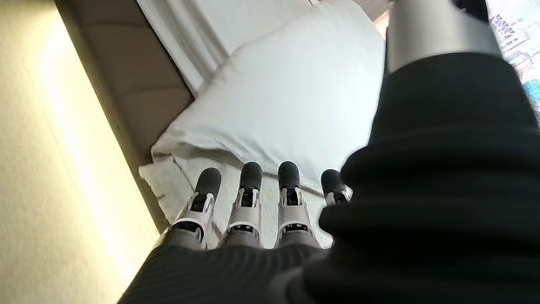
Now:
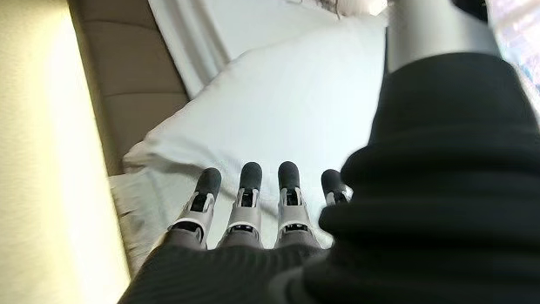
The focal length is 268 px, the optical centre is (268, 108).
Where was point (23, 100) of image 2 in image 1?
[28, 107]
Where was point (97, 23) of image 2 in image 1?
[96, 26]
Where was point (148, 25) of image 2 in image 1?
[140, 24]
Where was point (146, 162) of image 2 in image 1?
[173, 151]
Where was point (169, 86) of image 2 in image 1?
[172, 82]
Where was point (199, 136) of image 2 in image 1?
[216, 124]
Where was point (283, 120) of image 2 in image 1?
[284, 104]
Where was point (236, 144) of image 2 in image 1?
[249, 128]
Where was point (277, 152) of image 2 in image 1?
[284, 132]
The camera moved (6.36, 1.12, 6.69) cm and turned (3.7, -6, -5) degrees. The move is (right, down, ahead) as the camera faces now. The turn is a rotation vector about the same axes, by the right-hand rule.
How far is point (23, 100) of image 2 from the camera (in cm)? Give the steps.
In image 1: (28, 107)
Lens distortion: small
Corrected for the turn = (28, 107) rotated by (-3.7, 6, 5) degrees = (75, 106)
Parallax in x = 75 − 23 = 52 px
Pixels from centre = 75 − 268 = -193 px
Depth = (focal length × move right − pixels from centre × move ahead) / parallax = (268 × 6.36 − (-193) × 6.69) / 52 = (1704.48 − (-1291.17)) / 52 = 2995.65 / 52 = 57.6 cm
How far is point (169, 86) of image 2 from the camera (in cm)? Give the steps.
In image 1: (172, 82)
Lens distortion: small
Corrected for the turn = (172, 82) rotated by (-3.7, 6, 5) degrees = (205, 93)
Parallax in x = 205 − 169 = 36 px
Pixels from centre = 205 − 268 = -63 px
Depth = (focal length × move right − pixels from centre × move ahead) / parallax = (268 × 6.36 − (-63) × 6.69) / 36 = (1704.48 − (-421.47)) / 36 = 2125.95 / 36 = 59.1 cm
